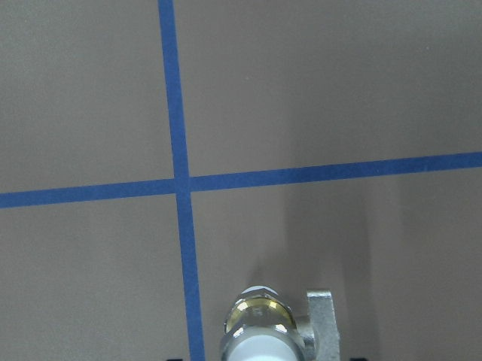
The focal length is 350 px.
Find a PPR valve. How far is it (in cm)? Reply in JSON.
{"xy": [263, 331], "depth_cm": 15.5}
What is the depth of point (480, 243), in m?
0.23
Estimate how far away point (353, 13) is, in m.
0.23
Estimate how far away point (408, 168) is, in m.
0.23
